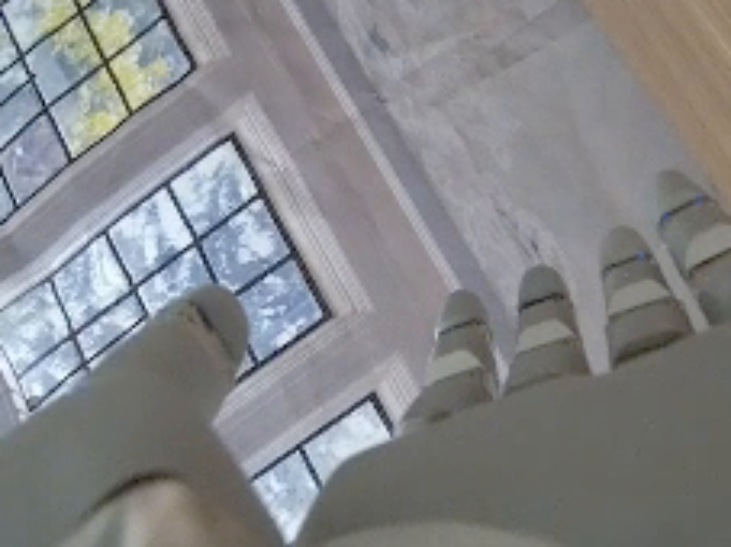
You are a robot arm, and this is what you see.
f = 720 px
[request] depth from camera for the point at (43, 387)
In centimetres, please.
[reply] Roughly 63.7 centimetres from the viewpoint.
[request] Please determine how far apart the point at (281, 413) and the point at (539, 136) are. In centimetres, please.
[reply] It comes to 28.1 centimetres.
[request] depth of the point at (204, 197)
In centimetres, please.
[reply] It's 60.0 centimetres away.
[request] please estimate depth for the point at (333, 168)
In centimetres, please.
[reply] Close to 57.7 centimetres.
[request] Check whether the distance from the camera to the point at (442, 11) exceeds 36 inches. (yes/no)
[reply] no
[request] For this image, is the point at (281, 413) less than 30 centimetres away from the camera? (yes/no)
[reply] no
